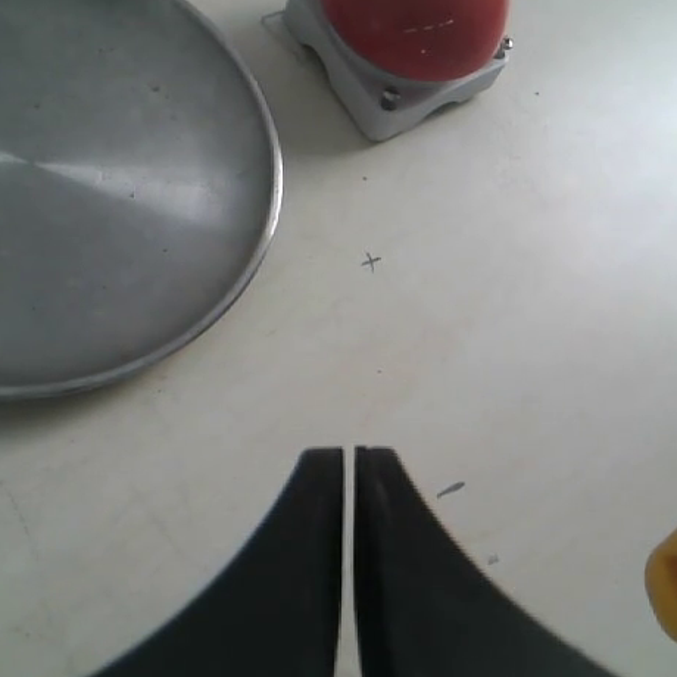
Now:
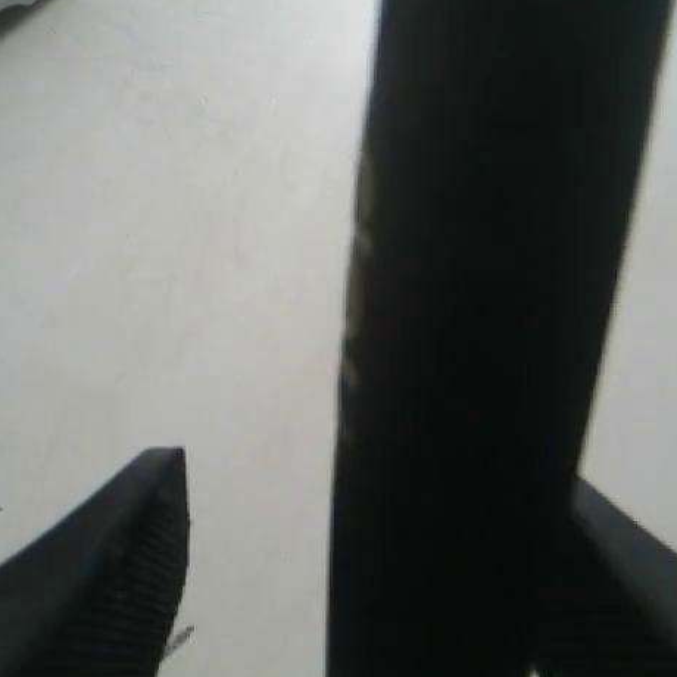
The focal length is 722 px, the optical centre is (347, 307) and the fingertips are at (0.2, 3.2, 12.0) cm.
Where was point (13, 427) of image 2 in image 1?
[395, 329]
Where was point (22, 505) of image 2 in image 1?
[391, 371]
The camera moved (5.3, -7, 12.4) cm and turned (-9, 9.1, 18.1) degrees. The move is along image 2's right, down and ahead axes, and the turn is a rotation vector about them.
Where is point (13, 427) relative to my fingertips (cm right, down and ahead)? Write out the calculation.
In image 1: (395, 329)
Lens distortion: small
Corrected for the turn = (395, 329) rotated by (9, -9.1, -18.1) degrees = (268, 219)
Parallax in x = 268 − 13 = 255 px
Pixels from centre = 268 − 347 = -79 px
Depth = (focal length × move right − pixels from centre × move ahead) ÷ parallax = (722 × 5.3 − (-79) × 12.4) ÷ 255 = (3826.6 − (-979.6)) ÷ 255 = 4806.2 ÷ 255 = 18.8 cm
Right of the camera = (x − centre x) × depth ÷ focal length = (13 − 347) × 18.8 ÷ 722 = -8.7 cm
Down from the camera = (y − centre y) × depth ÷ focal length = (427 − 307) × 18.8 ÷ 722 = 3.1 cm
From the fingertips = (right, down, depth) − fingertips = (-8.7, 3.1, 18.8) − (0.2, 3.2, 12.0) = (-8.9, -0.1, 6.8) cm
Between the fingers? no
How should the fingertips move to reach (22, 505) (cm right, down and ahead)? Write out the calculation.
In image 1: (391, 371)
Lens distortion: small
Corrected for the turn = (391, 371) rotated by (9, -9.1, -18.1) degrees = (278, 260)
Parallax in x = 278 − 22 = 256 px
Pixels from centre = 278 − 347 = -69 px
Depth = (focal length × move right − pixels from centre × move ahead) ÷ parallax = (722 × 5.3 − (-69) × 12.4) ÷ 256 = (3826.6 − (-855.6)) ÷ 256 = 4682.2 ÷ 256 = 18.3 cm
Right of the camera = (x − centre x) × depth ÷ focal length = (22 − 347) × 18.3 ÷ 722 = -8.2 cm
Down from the camera = (y − centre y) × depth ÷ focal length = (505 − 307) × 18.3 ÷ 722 = 5.0 cm
From the fingertips = (right, down, depth) − fingertips = (-8.2, 5.0, 18.3) − (0.2, 3.2, 12.0) = (-8.4, 1.8, 6.3) cm
Between the fingers? no
